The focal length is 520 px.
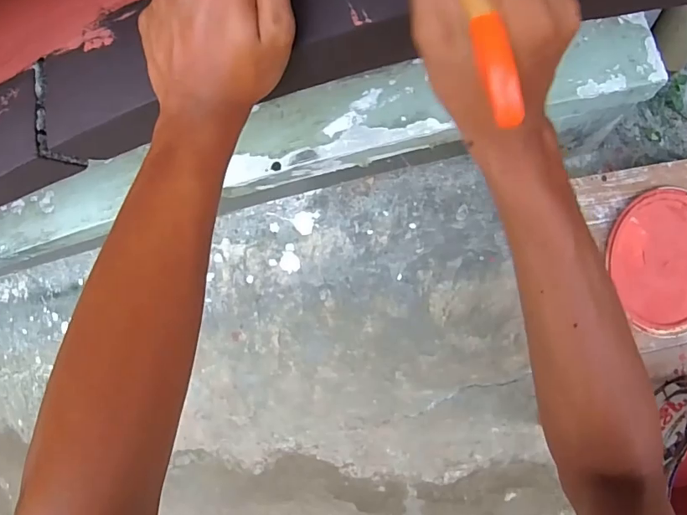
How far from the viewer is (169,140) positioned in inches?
11.40

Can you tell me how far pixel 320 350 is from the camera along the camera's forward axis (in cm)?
114.4

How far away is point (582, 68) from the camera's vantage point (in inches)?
20.44

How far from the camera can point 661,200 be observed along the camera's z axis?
1.789ft

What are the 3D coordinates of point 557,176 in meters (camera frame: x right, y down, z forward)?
(0.124, -0.045, 0.275)

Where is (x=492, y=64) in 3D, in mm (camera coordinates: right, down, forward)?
(65, -81, 203)

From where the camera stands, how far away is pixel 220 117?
0.965ft

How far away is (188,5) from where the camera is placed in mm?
277

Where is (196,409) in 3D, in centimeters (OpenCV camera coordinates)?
(-36.9, 39.2, 124.0)

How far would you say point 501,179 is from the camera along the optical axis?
26.9 centimetres

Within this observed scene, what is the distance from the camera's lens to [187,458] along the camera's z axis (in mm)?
1255

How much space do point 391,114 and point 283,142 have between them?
13.7 cm

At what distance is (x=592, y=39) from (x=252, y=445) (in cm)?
110.9

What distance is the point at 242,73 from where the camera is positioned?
0.971 feet
